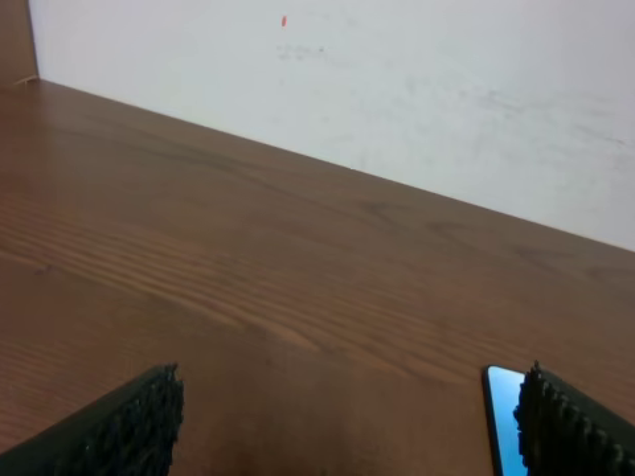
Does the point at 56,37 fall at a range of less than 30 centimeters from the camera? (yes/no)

No.

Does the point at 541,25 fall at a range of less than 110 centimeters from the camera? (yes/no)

Yes.

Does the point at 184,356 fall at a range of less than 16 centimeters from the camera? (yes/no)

No.

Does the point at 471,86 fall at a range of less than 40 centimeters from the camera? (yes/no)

No.

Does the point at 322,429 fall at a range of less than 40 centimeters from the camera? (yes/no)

Yes.

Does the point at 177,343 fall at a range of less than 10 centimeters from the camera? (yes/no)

No.

